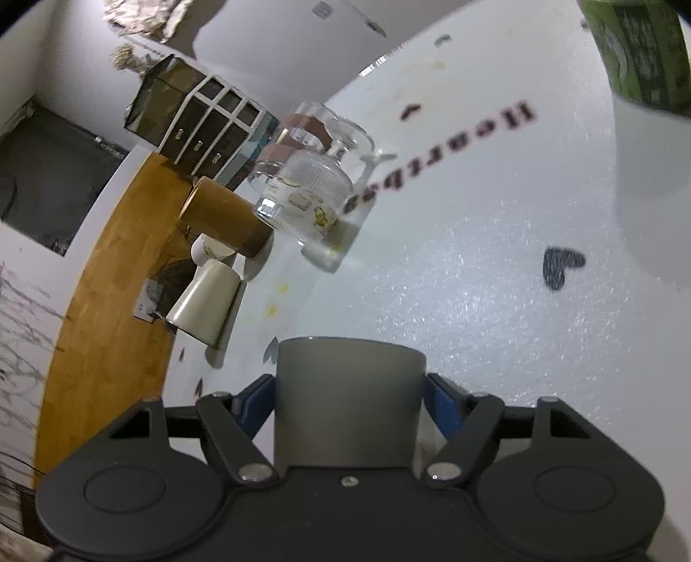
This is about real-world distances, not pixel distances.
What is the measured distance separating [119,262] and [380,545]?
1.357 meters

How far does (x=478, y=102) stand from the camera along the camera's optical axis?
224 mm

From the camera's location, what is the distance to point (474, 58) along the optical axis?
0.253 metres

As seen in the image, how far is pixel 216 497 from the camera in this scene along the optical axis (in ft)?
0.151

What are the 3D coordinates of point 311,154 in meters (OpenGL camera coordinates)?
(-0.036, 0.129, -0.265)

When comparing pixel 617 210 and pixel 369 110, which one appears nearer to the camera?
pixel 617 210

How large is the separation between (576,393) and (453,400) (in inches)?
2.51

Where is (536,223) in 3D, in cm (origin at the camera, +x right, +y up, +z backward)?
(10.2, 4.2, -15.3)

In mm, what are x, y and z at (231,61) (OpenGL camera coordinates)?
(-445, 882, -887)

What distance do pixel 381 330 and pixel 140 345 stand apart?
113.3cm

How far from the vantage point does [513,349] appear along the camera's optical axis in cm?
14.0

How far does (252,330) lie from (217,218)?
0.155 m

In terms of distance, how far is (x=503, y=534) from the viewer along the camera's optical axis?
0.037m

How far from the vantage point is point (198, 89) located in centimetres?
85.5

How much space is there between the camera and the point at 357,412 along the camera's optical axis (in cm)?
10.7

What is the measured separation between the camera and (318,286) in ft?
0.921

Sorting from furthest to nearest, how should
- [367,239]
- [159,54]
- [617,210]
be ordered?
[159,54], [367,239], [617,210]

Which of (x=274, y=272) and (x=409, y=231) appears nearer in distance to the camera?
(x=409, y=231)

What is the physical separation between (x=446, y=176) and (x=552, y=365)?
15.6cm

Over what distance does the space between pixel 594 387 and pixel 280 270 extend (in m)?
0.313

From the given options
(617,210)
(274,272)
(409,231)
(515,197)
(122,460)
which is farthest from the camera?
(274,272)

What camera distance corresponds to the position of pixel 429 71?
0.305 meters

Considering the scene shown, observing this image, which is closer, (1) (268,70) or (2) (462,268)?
(2) (462,268)
